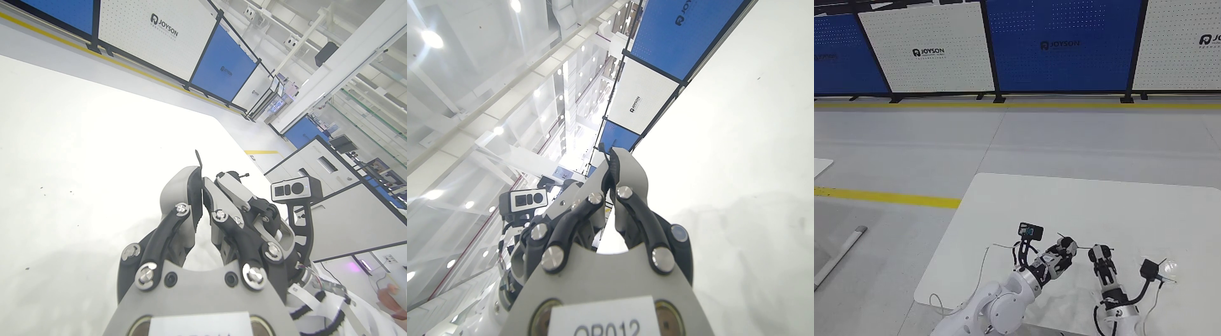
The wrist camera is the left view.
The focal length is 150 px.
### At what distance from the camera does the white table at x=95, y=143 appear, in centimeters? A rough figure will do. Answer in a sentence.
Seen from the camera, the white table at x=95, y=143 lies at a depth of 26 cm.

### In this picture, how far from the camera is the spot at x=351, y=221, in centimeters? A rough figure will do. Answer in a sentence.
The spot at x=351, y=221 has a depth from the camera of 73 cm.

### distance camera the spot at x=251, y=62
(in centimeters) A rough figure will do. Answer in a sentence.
From where the picture was taken, the spot at x=251, y=62 is about 237 cm away.

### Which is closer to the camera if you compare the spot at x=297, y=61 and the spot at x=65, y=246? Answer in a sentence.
Measured from the camera, the closer of the spot at x=297, y=61 and the spot at x=65, y=246 is the spot at x=65, y=246.

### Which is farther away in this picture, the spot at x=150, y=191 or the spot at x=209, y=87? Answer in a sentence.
Between the spot at x=150, y=191 and the spot at x=209, y=87, the one lying at greater depth is the spot at x=209, y=87.

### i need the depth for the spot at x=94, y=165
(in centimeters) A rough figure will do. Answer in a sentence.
The image puts the spot at x=94, y=165 at a depth of 23 cm.

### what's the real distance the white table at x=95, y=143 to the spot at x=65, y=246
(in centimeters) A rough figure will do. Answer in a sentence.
A string stretched from the white table at x=95, y=143 to the spot at x=65, y=246 would measure 17 cm.

